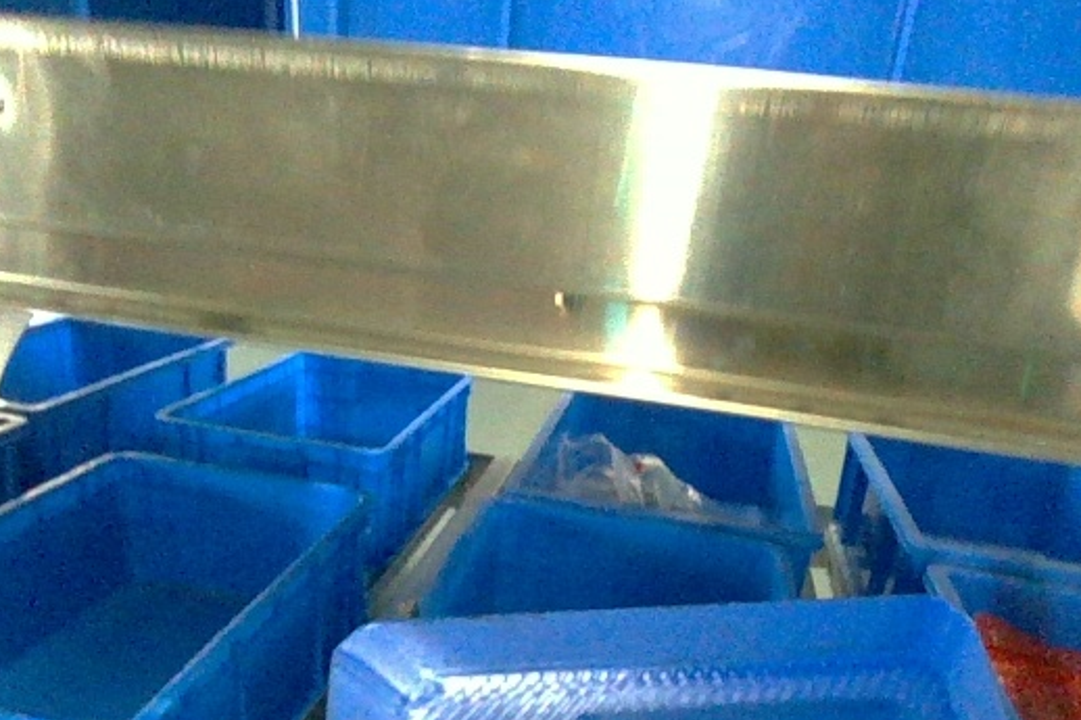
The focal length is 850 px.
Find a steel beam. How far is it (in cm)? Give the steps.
Position in the image: (524, 220)
Endpoints: (506, 378), (541, 56)
Span in the image = sqrt((541 - 506)^2 + (378 - 56)^2) = 324 px
True span ≈ 9.9 cm
Depth = focal length * true span / span in the image = 850 * 9.9 / 324 = 26.0 cm
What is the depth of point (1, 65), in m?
0.283
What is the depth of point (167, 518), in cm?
95.7
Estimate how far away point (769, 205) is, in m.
0.245
